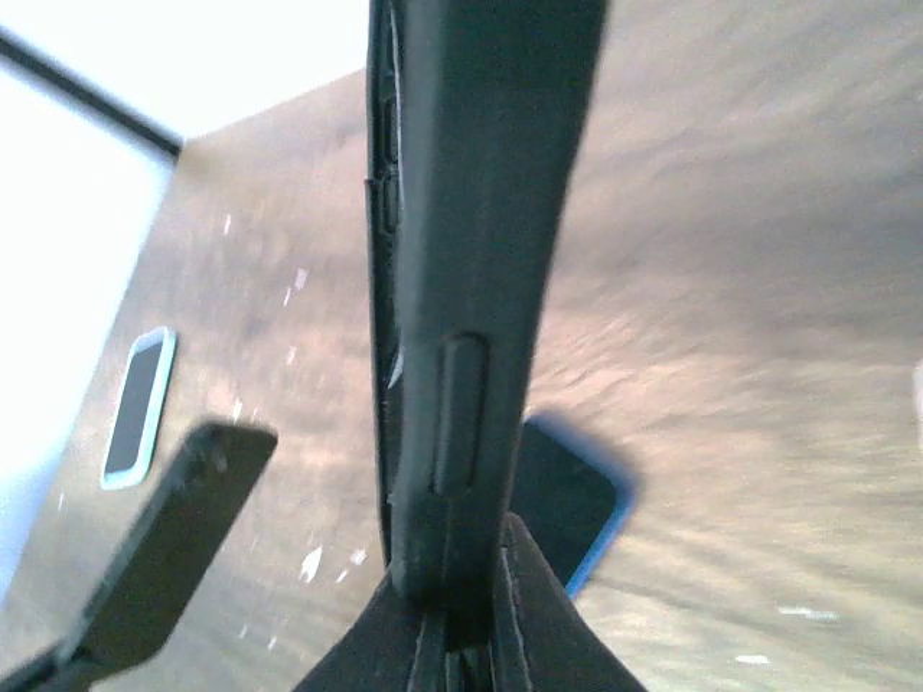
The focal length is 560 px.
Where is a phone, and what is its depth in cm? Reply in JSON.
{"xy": [133, 438], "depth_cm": 55.0}
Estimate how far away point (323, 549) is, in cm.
36.5
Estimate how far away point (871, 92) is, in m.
0.255
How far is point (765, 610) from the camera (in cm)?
21.5
